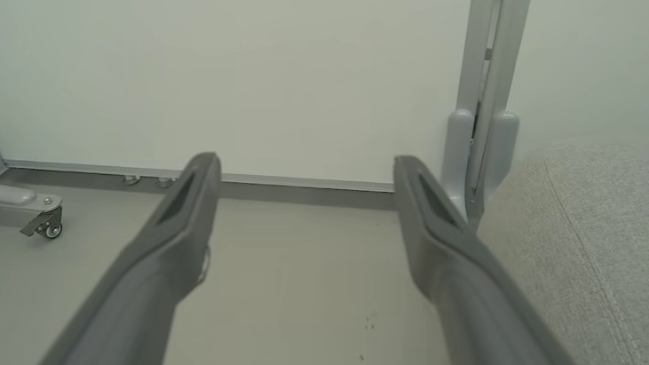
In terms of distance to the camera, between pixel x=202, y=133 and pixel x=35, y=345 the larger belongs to pixel x=202, y=133.
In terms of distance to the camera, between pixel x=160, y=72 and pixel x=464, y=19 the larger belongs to pixel x=160, y=72.
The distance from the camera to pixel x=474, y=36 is 654 mm.
